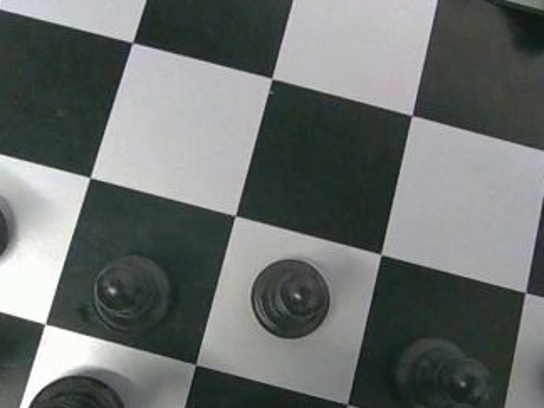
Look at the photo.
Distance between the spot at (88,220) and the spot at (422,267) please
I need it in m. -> Close to 0.070 m.
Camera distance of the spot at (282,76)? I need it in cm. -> I'd say 14.5 cm.
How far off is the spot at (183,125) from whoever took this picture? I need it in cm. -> Roughly 14.0 cm from the viewpoint.
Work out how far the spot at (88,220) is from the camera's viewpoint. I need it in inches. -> Somewhere near 5.3 in.
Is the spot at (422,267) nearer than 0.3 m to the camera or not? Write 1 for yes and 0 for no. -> 1
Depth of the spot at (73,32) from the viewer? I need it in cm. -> It's 14.3 cm away.
